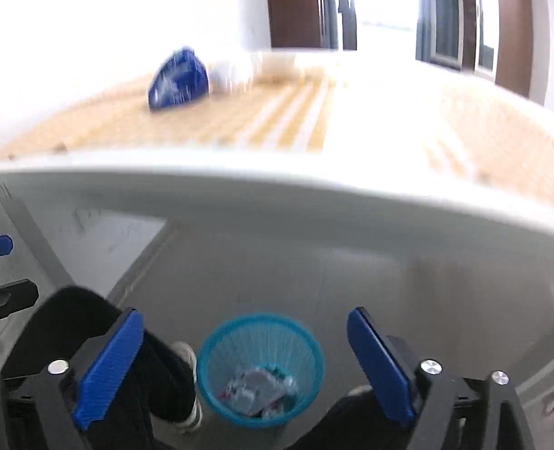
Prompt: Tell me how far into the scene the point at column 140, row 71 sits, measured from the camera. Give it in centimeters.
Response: The camera is 83.0 centimeters from the point at column 140, row 71.

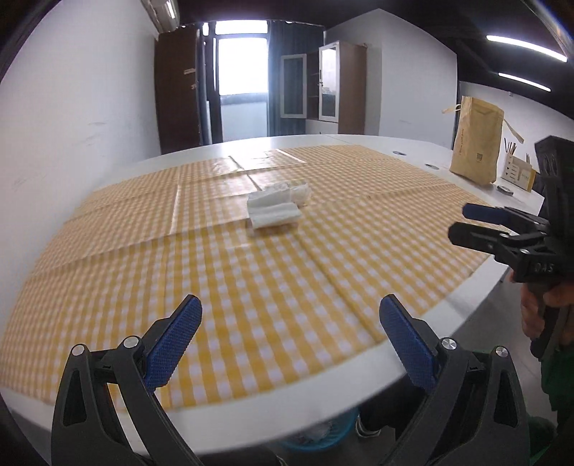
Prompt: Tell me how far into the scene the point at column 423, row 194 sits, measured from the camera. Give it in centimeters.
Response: The camera is 47.4 centimeters from the point at column 423, row 194.

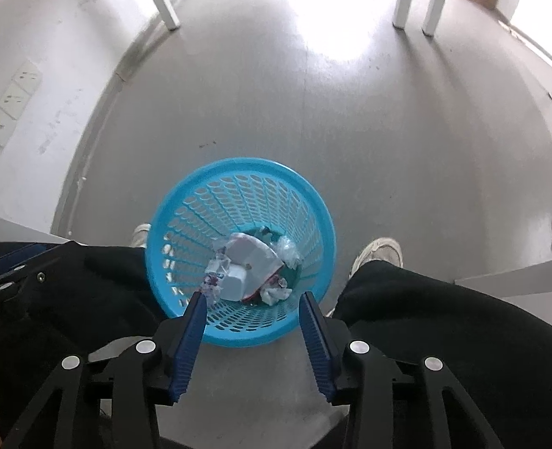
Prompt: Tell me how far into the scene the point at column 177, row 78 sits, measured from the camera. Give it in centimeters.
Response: The camera is 75.7 centimeters from the point at column 177, row 78.

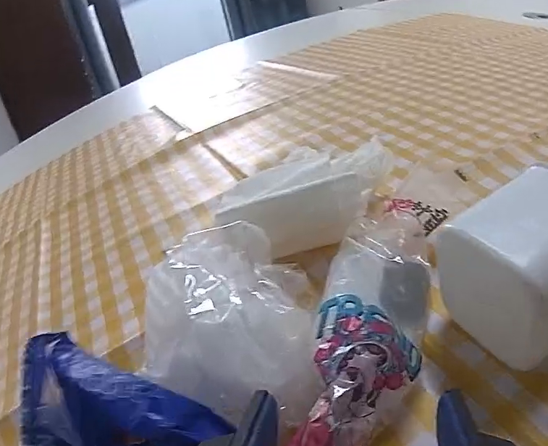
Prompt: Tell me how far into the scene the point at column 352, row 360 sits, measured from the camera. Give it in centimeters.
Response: The camera is 13.6 centimeters from the point at column 352, row 360.

